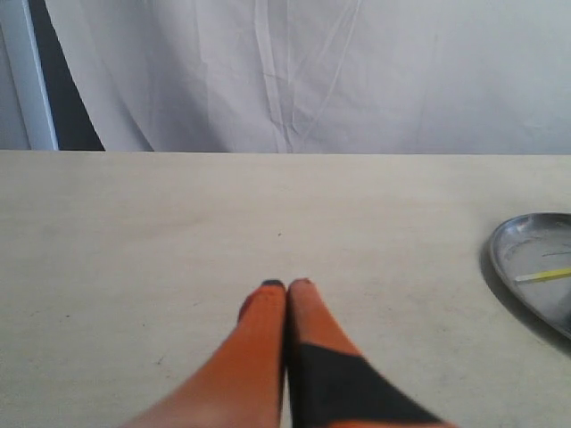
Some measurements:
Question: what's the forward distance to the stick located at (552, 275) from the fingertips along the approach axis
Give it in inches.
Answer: 11.5 in

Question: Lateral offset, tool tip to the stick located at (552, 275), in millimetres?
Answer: right by 269 mm

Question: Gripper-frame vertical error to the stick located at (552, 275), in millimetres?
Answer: down by 163 mm

